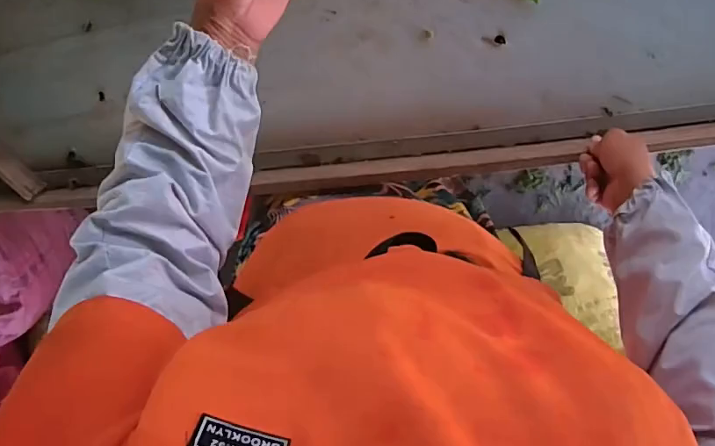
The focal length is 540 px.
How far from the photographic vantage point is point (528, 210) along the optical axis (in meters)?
1.475

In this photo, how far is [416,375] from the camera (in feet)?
0.789

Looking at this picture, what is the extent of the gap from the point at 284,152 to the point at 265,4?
0.233m

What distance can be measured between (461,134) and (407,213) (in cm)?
13.4

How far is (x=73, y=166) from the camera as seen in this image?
63.6 centimetres

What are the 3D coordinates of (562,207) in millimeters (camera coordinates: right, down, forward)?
(596, -29, 1495)

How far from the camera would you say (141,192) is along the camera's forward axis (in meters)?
0.356

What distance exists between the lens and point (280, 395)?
0.745ft

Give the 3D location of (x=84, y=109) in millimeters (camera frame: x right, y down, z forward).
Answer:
(-339, -132, 599)

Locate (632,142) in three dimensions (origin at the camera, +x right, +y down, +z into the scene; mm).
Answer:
(283, -73, 499)

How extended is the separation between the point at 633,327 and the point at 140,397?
362mm

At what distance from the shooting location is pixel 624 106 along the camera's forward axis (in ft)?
1.888

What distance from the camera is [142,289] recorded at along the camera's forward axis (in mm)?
322

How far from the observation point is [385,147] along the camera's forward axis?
602 mm

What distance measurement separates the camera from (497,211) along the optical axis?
146.6 centimetres
